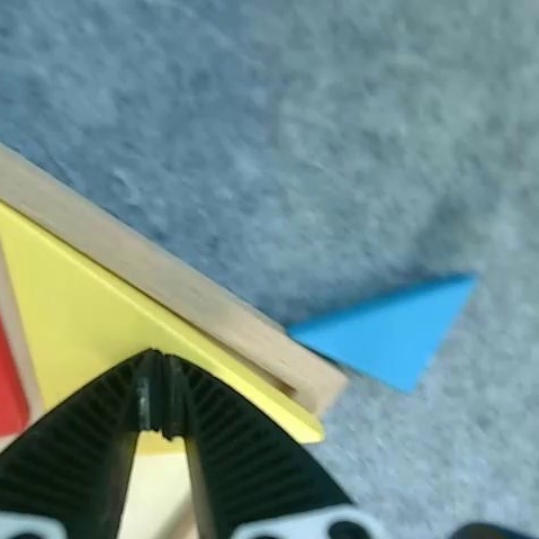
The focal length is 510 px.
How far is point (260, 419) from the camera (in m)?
0.098
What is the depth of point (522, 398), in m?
0.140
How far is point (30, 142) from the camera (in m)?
0.120
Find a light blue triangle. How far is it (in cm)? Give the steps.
Location: (391, 330)
Edge pixels: (378, 296), (409, 391)
Size in the image = √((409 - 378)² + (391 - 296)²) = 100 px
True size ≈ 2.5 cm
Distance from the camera = focal length · true size / size in the image = 510 · 2.5 / 100 = 12.8 cm
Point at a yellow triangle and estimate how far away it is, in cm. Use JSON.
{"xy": [75, 308], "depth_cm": 12.0}
